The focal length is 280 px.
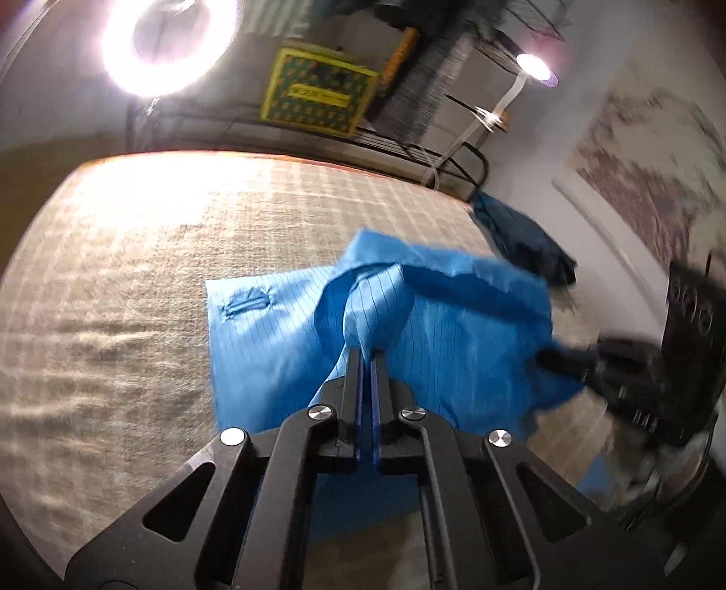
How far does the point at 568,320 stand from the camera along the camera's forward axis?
501 millimetres

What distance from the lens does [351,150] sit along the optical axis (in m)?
1.310

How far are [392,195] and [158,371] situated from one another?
463mm

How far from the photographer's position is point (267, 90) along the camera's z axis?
71.2 cm

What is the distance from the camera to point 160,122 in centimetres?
75.9

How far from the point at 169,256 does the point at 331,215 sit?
0.222 m

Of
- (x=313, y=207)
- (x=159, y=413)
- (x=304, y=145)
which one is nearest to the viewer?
(x=159, y=413)

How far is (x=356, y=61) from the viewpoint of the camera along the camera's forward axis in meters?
0.788

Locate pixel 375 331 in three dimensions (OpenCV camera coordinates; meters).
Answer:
(0.005, 0.021, 0.131)

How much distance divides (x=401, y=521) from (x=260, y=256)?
11.08 inches

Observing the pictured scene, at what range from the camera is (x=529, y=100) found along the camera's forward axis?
1.234 meters

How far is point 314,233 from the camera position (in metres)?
0.338

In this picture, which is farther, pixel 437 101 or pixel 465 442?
pixel 437 101

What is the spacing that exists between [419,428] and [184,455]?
175mm

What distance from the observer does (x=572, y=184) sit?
3.438ft

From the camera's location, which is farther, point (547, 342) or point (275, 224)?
point (275, 224)

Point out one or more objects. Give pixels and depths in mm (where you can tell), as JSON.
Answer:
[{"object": "blue pinstriped garment", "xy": [272, 336]}, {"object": "yellow-green box", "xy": [318, 91], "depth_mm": 759}, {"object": "wire rack", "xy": [409, 150]}, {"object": "beige checked bed cover", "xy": [136, 254], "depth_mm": 223}]

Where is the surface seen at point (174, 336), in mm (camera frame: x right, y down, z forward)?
(-158, 41, 192)
